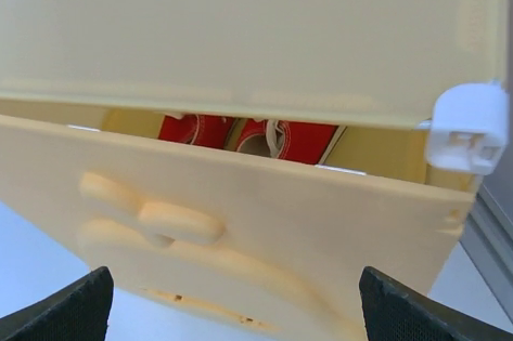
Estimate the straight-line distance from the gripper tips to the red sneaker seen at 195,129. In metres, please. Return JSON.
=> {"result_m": 0.253}
